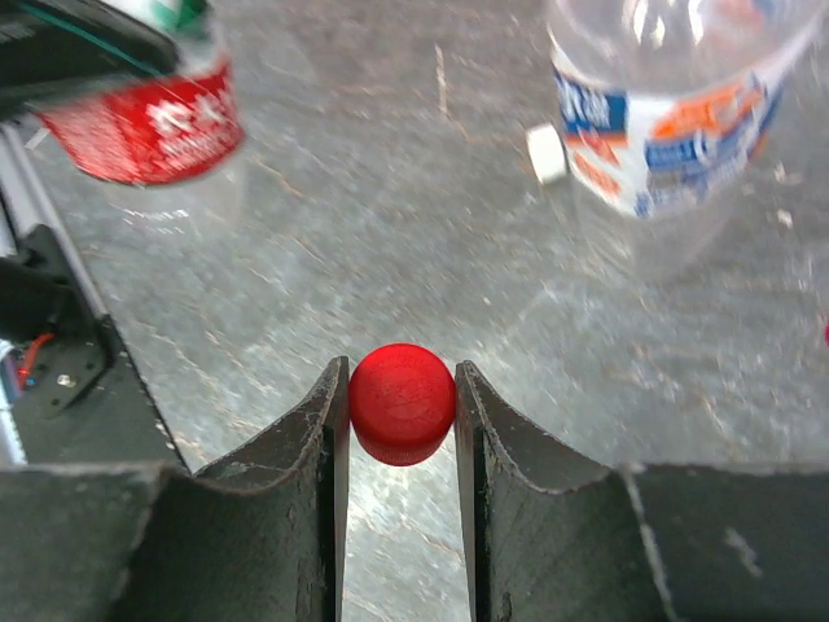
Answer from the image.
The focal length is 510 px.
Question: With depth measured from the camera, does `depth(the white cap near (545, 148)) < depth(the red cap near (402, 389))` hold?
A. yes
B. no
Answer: B

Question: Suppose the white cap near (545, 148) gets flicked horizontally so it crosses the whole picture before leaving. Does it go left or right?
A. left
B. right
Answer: A

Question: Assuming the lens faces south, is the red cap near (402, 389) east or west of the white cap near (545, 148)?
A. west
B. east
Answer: B

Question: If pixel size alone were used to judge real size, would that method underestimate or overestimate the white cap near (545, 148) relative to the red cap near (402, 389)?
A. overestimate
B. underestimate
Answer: B

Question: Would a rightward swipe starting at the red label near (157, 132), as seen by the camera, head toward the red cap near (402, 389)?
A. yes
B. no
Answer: A

